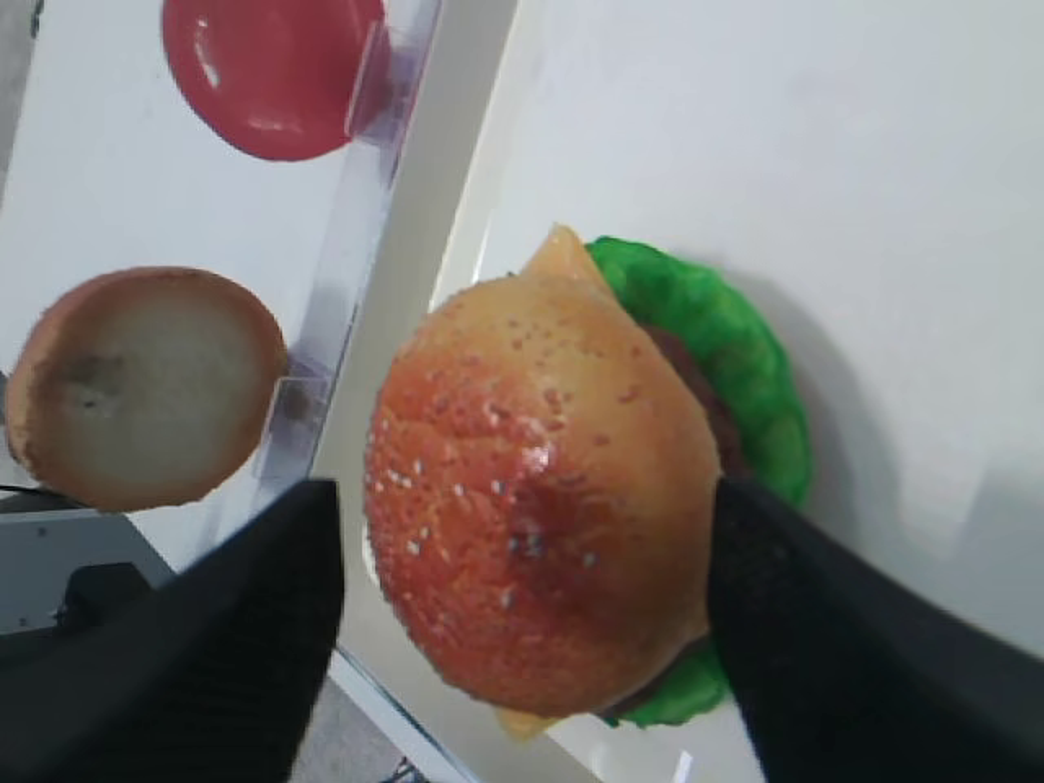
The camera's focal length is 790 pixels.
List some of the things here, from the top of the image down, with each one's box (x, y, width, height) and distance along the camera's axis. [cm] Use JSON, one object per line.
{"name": "red plastic tomato slice", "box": [161, 0, 227, 160], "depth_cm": 27.2}
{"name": "clear plastic holder", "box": [251, 0, 189, 511], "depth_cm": 28.5}
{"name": "toy burger bun", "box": [365, 228, 356, 506], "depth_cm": 14.4}
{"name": "toy burger bun", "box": [5, 268, 282, 243], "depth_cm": 28.6}

